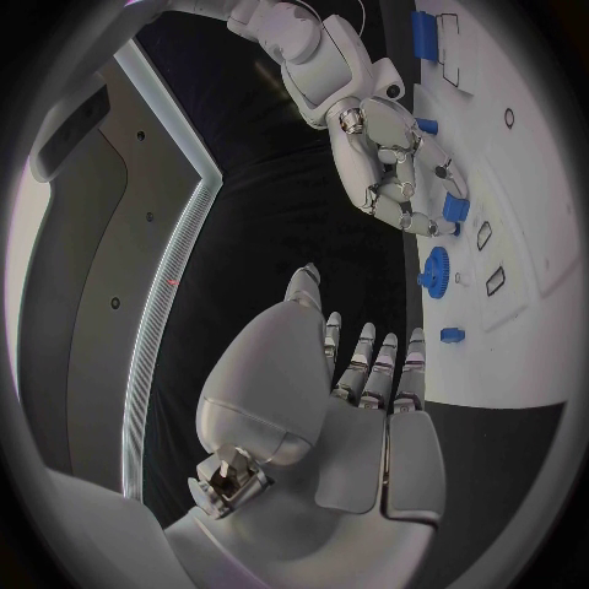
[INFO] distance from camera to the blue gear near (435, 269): 0.174 metres
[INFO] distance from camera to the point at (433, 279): 0.178 metres
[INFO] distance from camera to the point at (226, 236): 1.131 metres
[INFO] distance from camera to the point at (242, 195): 1.240 metres
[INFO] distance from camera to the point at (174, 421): 0.789 metres
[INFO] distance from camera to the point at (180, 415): 0.786 metres
